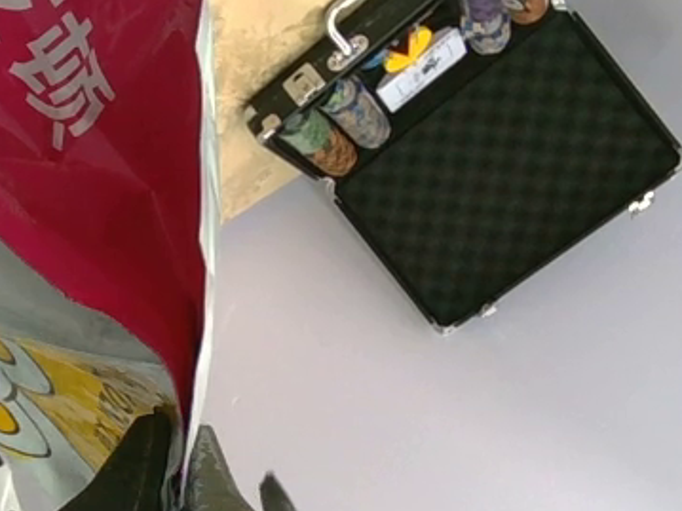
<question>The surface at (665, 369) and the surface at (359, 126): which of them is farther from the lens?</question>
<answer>The surface at (665, 369).</answer>
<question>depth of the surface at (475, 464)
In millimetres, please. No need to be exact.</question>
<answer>887 millimeters.</answer>
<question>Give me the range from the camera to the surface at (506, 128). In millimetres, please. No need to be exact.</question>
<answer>874 millimeters.</answer>
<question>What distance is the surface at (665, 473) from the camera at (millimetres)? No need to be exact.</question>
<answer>897 millimeters.</answer>
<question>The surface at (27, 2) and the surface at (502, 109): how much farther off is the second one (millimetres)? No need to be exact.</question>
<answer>748 millimeters.</answer>
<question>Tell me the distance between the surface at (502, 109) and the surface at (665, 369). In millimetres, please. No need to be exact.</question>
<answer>331 millimeters.</answer>
